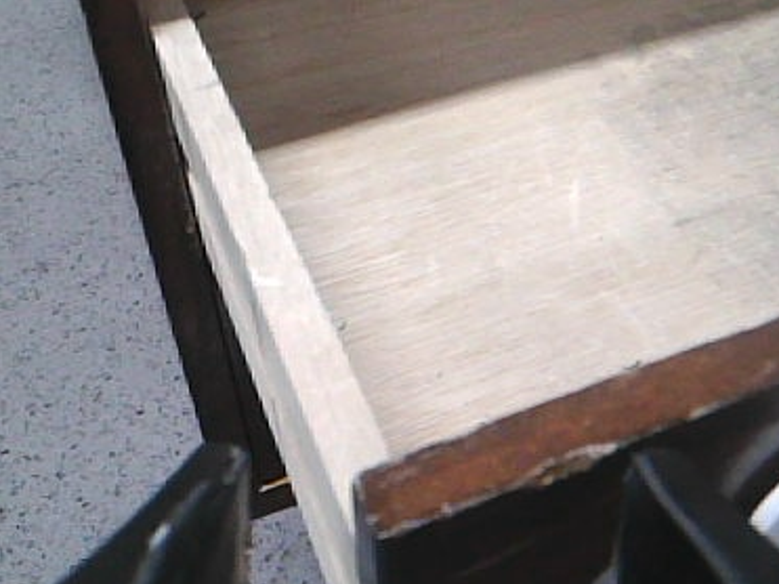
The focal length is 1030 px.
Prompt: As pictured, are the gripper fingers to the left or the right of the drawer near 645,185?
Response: Left

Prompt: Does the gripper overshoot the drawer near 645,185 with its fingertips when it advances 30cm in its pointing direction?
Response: Yes

